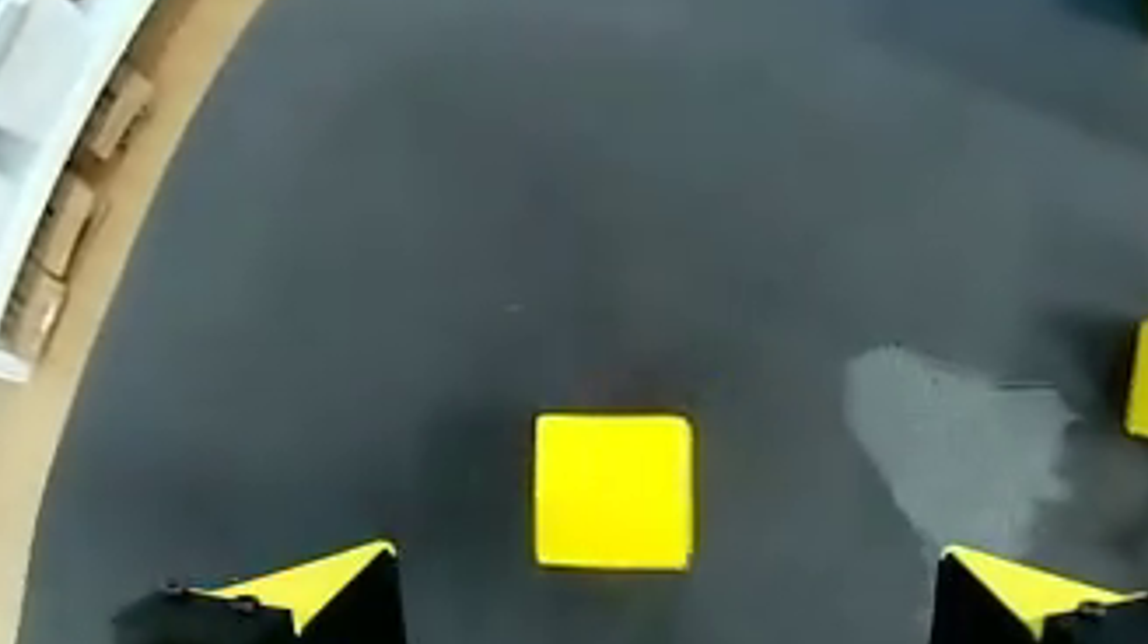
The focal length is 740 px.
width (the yellow cube): 3 centimeters
which nearer the yellow cube or the worktop: the yellow cube
the worktop at (x=558, y=68) to the yellow cube at (x=610, y=495) dist: 12 centimeters
